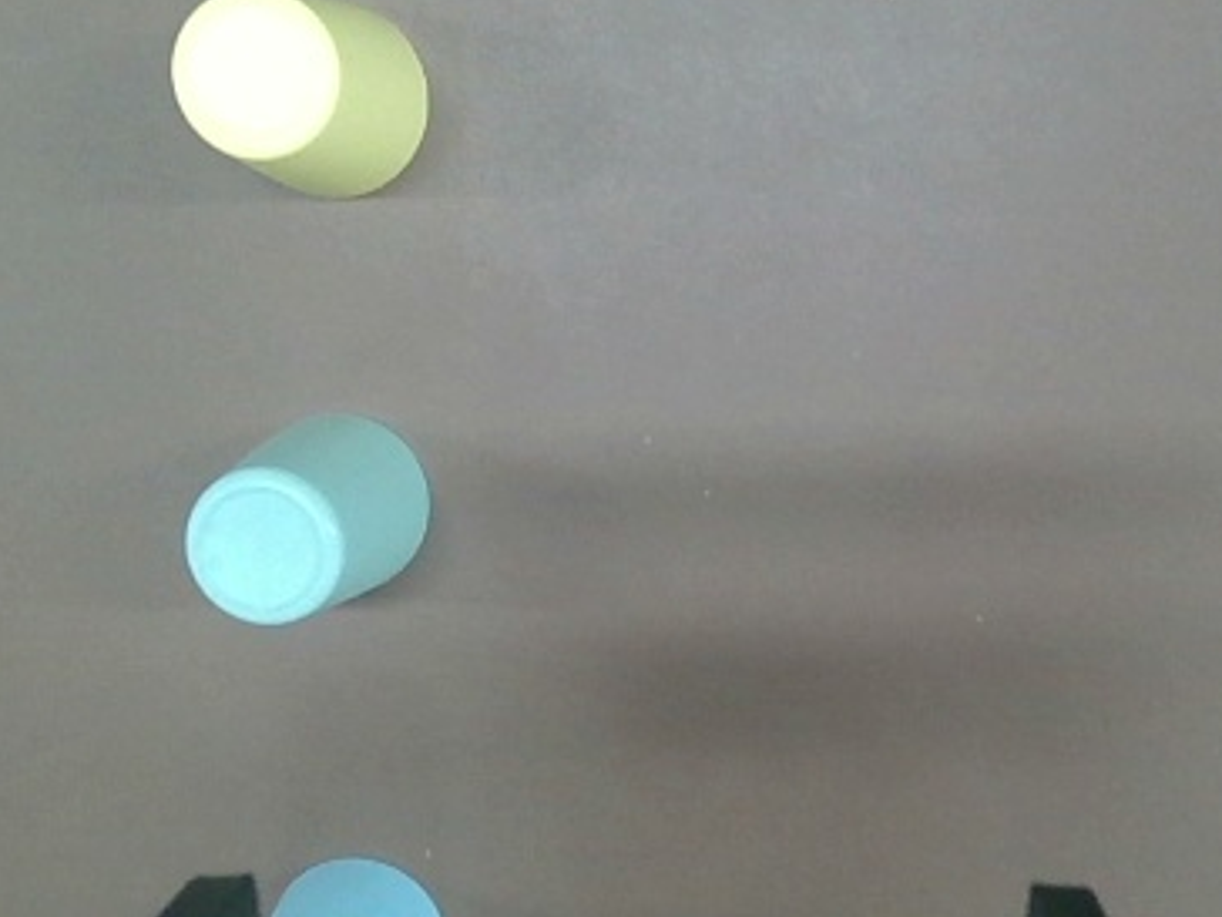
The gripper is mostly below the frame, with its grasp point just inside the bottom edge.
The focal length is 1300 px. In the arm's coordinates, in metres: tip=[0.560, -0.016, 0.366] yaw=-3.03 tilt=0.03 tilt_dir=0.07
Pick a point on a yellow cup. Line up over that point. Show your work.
Yellow cup: pixel (307, 85)
Where the gripper would land: (731, 484)
Offset right in the image ≈ -0.133 m
Offset up in the image ≈ 0.147 m
Image right, in the arm's axes = (cos(yaw), sin(yaw)) = (cos(-3.03), sin(-3.03)) = (-0.994, -0.111)
Image up, in the arm's axes = (-sin(yaw), cos(yaw)) = (0.111, -0.994)
Move = offset right * image right + offset up * image up = -0.133 * (-0.994, -0.111) + 0.147 * (0.111, -0.994) = (0.149, -0.131) m
Target = tip + move = (0.560, -0.016) + (0.149, -0.131) = (0.709, -0.147) m
Length of the move = sqrt(0.149^2 + (-0.131)^2) = 0.198 m
Already lined up (within 0.02 m)? 0.198 >= 0.02, so no
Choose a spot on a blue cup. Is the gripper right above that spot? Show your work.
Blue cup: pixel (313, 522)
Where the gripper would land: (731, 484)
Offset right in the image ≈ -0.141 m
Offset up in the image ≈ 0.002 m
Image right, in the arm's axes = (cos(yaw), sin(yaw)) = (cos(-3.03), sin(-3.03)) = (-0.994, -0.111)
Image up, in the arm's axes = (-sin(yaw), cos(yaw)) = (0.111, -0.994)
Move = offset right * image right + offset up * image up = -0.141 * (-0.994, -0.111) + 0.002 * (0.111, -0.994) = (0.140, 0.014) m
Target = tip + move = (0.560, -0.016) + (0.140, 0.014) = (0.700, -0.002) m
Length of the move = sqrt(0.140^2 + 0.014^2) = 0.141 m
Lined up (within 0.02 m)? 0.141 >= 0.02, so no
